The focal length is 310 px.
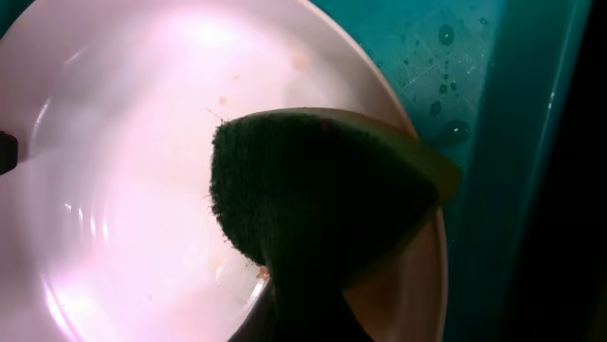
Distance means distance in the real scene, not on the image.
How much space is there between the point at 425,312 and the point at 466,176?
42 millimetres

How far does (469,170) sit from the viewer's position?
3.60 inches

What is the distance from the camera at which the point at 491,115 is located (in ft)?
0.286

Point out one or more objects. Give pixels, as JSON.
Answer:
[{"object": "white plate", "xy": [133, 190]}]

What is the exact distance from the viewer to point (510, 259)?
0.275 ft

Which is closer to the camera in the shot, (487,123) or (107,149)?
(487,123)

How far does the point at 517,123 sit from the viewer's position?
8.2 centimetres

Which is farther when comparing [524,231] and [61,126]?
[61,126]

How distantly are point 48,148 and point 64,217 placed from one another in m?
0.031

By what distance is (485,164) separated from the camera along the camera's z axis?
88mm

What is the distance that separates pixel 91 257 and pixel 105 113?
63mm

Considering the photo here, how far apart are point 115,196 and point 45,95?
52mm

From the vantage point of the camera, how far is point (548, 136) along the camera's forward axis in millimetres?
77

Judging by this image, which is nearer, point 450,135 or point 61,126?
point 450,135

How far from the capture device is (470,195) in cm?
9.0

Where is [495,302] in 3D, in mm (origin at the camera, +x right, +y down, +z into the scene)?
(56, 38, 87)

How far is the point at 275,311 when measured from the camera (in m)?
0.065

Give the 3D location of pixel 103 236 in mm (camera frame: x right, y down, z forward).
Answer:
(-85, 28, 131)
